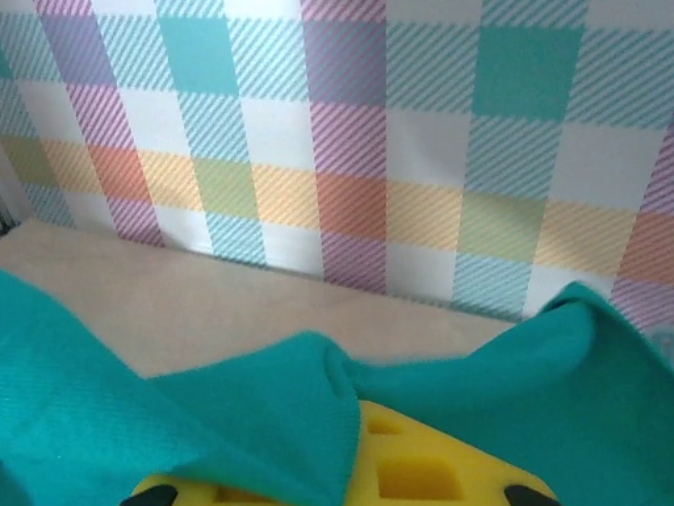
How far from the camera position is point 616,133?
0.48 m

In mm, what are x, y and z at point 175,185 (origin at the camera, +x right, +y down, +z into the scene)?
(-224, -93, 710)

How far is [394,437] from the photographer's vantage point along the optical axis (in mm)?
76

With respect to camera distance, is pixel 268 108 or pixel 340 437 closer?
pixel 340 437

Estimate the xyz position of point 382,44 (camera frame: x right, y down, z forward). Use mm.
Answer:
(45, -205, 500)

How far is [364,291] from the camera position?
70.8 cm

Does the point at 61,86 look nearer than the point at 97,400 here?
No

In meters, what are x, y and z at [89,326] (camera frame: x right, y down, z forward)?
(-0.320, 0.095, 0.665)

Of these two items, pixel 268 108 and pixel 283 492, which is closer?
pixel 283 492

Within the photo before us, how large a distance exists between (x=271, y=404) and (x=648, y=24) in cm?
48.3

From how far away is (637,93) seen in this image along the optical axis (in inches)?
17.92

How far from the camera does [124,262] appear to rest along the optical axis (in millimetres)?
766

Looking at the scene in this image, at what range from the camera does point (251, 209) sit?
69.1 centimetres

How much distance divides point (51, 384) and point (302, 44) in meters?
0.51

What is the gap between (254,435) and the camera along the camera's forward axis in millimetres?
75

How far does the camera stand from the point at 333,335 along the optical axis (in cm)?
63.1

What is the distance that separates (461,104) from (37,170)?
25.74 inches

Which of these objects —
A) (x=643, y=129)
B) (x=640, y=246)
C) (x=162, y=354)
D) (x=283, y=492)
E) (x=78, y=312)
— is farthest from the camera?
(x=78, y=312)

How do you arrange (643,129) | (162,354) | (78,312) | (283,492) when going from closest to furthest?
1. (283,492)
2. (643,129)
3. (162,354)
4. (78,312)

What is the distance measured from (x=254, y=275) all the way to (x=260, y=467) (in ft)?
2.20

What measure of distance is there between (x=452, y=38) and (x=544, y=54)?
8.4 centimetres

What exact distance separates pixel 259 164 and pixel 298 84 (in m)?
0.12

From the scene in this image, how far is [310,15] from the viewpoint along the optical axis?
1.656ft
